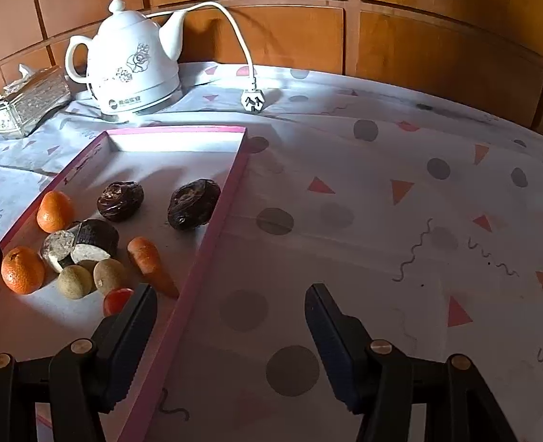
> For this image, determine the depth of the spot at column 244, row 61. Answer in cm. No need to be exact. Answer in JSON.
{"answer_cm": 47}
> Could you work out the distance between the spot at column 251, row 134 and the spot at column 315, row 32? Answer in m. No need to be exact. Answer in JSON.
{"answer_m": 0.24}
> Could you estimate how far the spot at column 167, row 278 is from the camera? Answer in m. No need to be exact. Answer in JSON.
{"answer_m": 0.19}
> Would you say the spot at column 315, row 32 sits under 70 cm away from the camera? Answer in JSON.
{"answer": true}
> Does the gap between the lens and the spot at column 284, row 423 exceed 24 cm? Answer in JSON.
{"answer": false}
